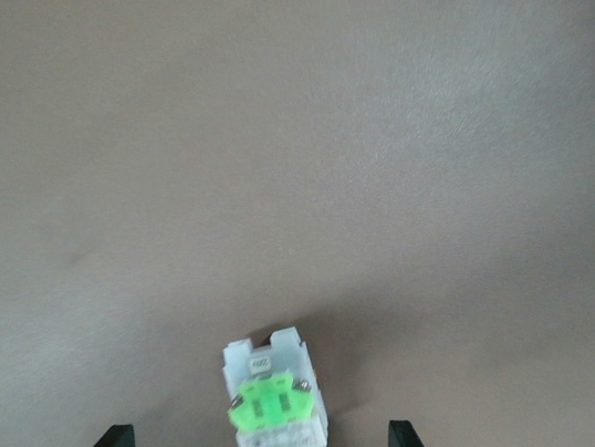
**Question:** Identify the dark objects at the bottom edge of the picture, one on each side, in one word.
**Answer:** Gripper

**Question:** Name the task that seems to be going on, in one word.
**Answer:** Grasping

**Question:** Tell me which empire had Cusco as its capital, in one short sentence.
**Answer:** Cusco was the capital of the Inca Empire.

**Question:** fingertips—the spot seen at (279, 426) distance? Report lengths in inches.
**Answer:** about 0.6 in

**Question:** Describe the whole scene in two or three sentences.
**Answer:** A small white plastic part with a bright green piece and metal screws sits on a plain greyish-beige surface near the bottom of the view. Two dark gripper fingertips show at the bottom edge, one on either side of the part. The rest of the surface is empty, with soft light and shadows across it.

